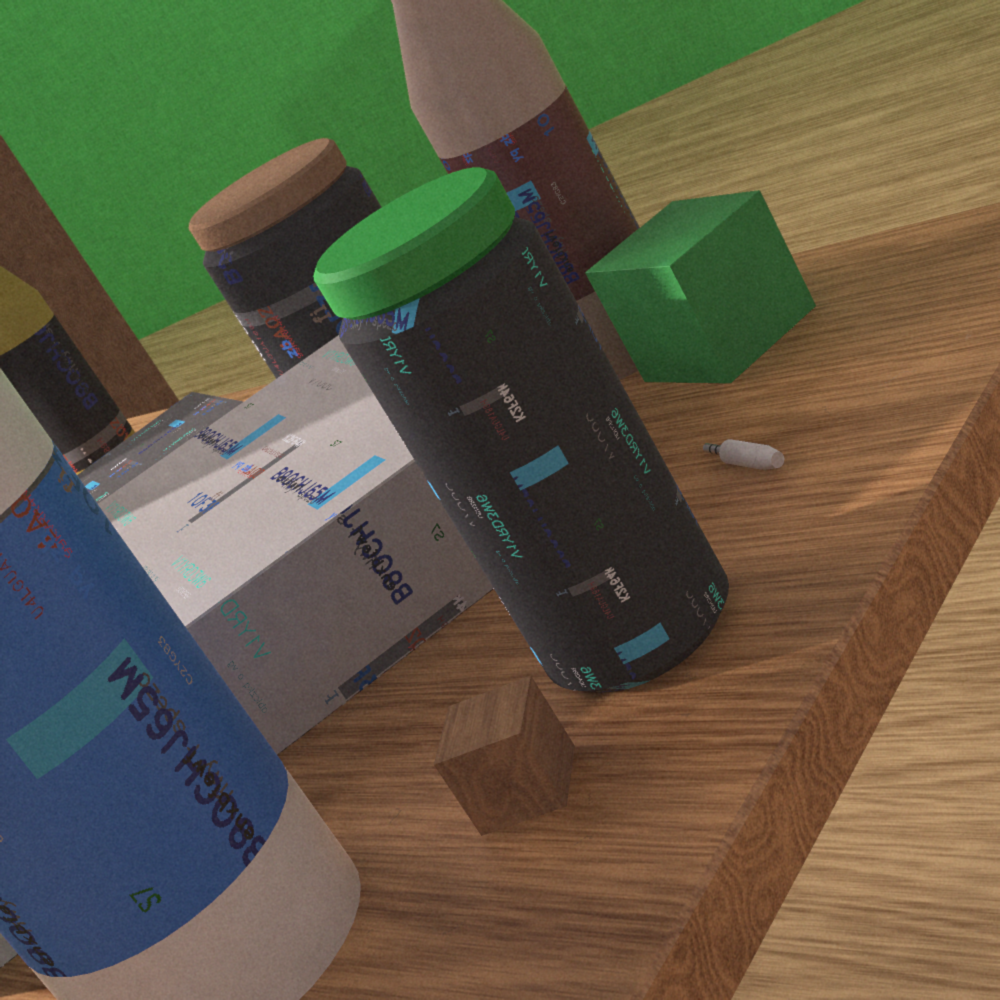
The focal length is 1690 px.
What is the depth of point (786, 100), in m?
3.542
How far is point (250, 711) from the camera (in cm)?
57.7
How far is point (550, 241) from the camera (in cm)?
69.0
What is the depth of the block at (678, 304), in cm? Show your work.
Actual size ≈ 7.5 cm
Opposite edges: (620, 336), (786, 246)
Size in pixels = √((786 − 620)² + (336 − 246)²) = 189 px
Distance from the camera = focal length × actual size / size in pixels = 1690 × 7.5 / 189 = 67.1 cm
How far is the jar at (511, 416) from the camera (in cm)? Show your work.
Actual size ≈ 15.8 cm
Opposite edges: (393, 201), (654, 677)
Size in pixels = √((654 − 393)² + (677 − 201)²) = 543 px
Distance from the camera = focal length × actual size / size in pixels = 1690 × 15.8 / 543 = 49.2 cm
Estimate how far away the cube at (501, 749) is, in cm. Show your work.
Actual size ≈ 3.8 cm
Opposite edges: (481, 694), (528, 819)
Size in pixels = √((528 − 481)² + (819 − 694)²) = 134 px
Distance from the camera = focal length × actual size / size in pixels = 1690 × 3.8 / 134 = 47.9 cm
